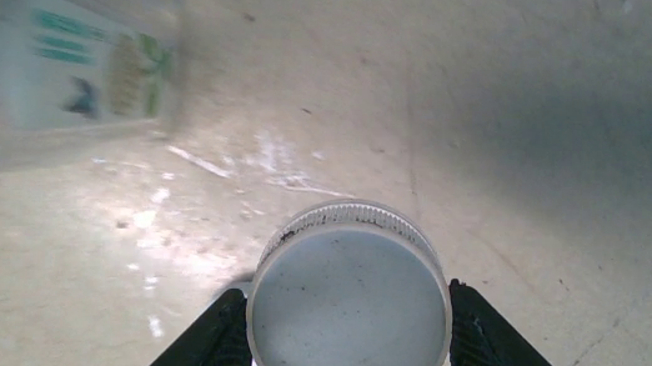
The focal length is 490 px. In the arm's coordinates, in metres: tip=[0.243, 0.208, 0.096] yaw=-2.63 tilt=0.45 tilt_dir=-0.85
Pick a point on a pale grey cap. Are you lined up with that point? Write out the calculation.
Pale grey cap: pixel (347, 324)
Going straight down, the gripper lands at: (349, 312)
Gap right in the image ≈ 0.000 m
Gap up in the image ≈ 0.000 m
Image right, in the arm's axes = (cos(yaw), sin(yaw)) = (cos(-2.63), sin(-2.63)) = (-0.872, -0.490)
Image up, in the arm's axes = (-sin(yaw), cos(yaw)) = (0.490, -0.872)
Move = gap right × image right + gap up × image up = 0.000 × (-0.872, -0.490) + 0.000 × (0.490, -0.872) = (0.000, 0.000) m
Goal = tip + move = (0.243, 0.208) + (0.000, 0.000) = (0.243, 0.208) m
Distance to move = √(0.000² + 0.000²) = 0.000 m
Lined up (within 0.02 m)? 0.000 < 0.02, so yes
